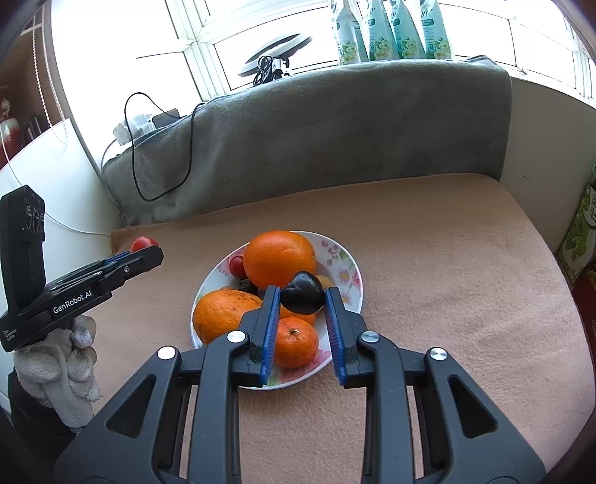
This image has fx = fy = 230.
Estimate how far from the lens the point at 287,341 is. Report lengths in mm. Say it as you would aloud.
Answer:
One hundred forty-eight millimetres.
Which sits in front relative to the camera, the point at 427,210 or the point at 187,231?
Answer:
The point at 427,210.
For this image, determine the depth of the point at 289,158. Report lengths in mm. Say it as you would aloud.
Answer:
Three hundred thirteen millimetres.
